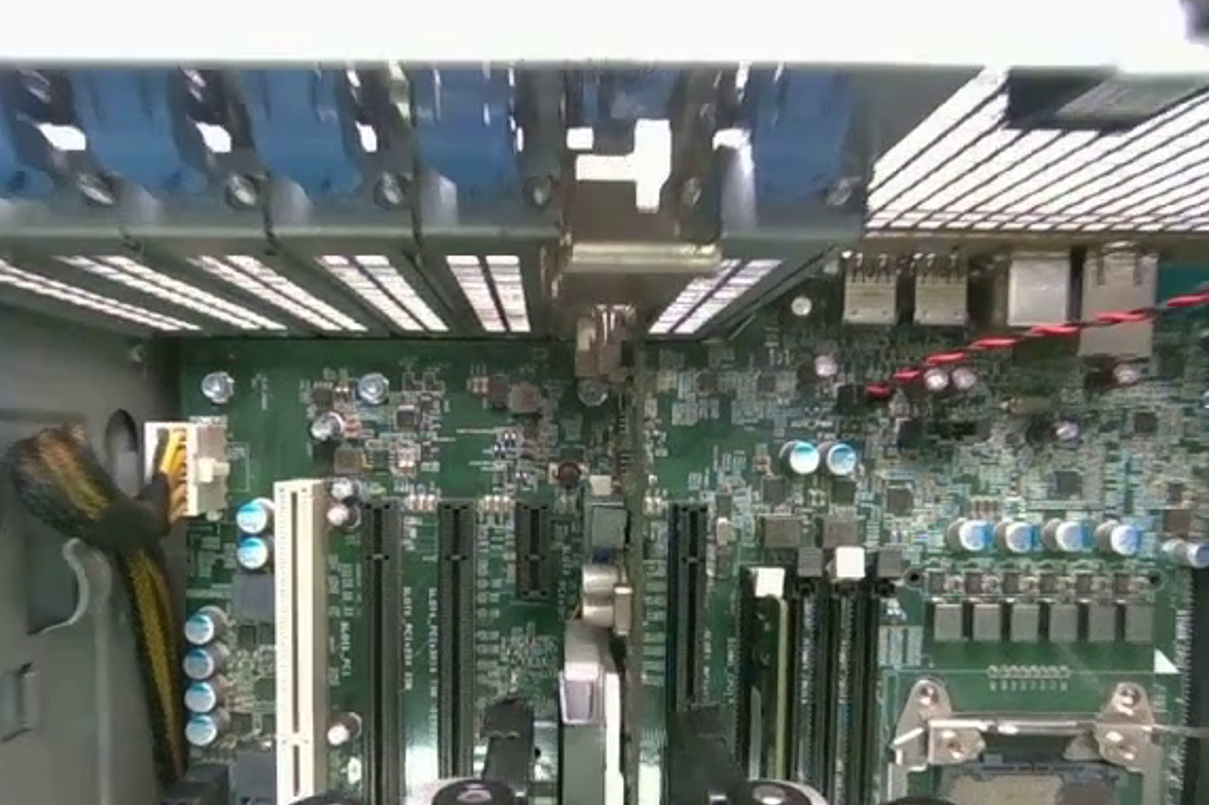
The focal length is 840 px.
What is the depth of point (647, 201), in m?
0.115
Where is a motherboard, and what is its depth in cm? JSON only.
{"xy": [918, 575], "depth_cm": 22.5}
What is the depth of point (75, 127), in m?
0.107
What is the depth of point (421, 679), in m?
0.225
